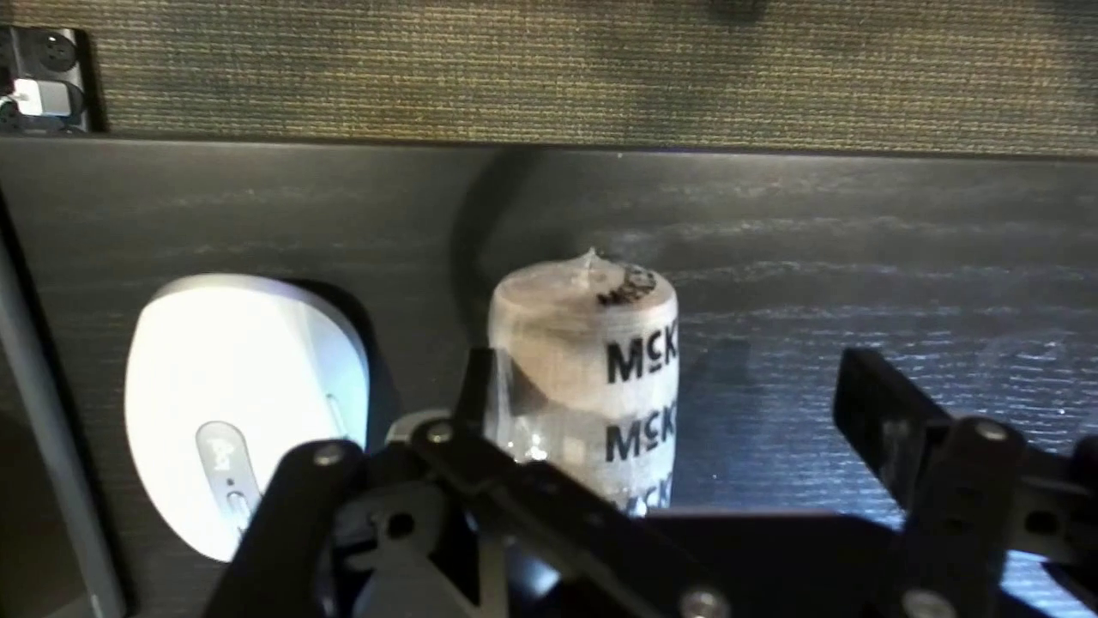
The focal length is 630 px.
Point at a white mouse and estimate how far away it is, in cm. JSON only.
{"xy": [239, 394], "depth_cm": 16.4}
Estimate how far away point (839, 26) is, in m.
0.85
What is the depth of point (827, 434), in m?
0.21
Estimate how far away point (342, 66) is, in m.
0.84
